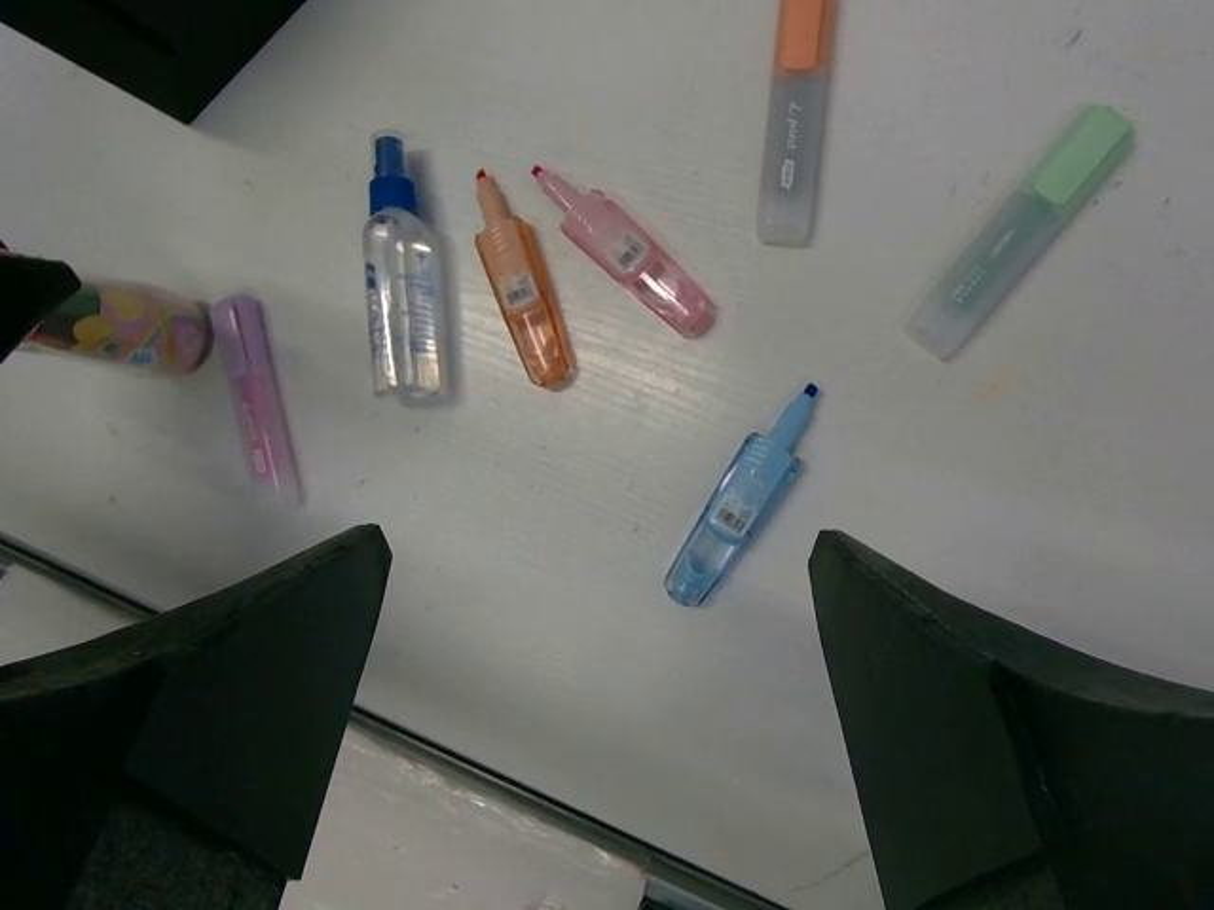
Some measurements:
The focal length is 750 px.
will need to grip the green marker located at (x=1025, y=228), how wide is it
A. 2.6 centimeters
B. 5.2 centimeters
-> A
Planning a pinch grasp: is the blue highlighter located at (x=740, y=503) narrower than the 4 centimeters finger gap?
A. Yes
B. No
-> A
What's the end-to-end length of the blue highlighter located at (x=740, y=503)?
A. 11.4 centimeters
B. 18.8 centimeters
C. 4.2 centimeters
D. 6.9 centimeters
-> A
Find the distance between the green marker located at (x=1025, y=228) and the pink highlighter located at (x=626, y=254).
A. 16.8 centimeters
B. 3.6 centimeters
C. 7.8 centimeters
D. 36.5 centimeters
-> A
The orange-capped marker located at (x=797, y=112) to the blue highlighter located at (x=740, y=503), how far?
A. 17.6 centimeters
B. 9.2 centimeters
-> A
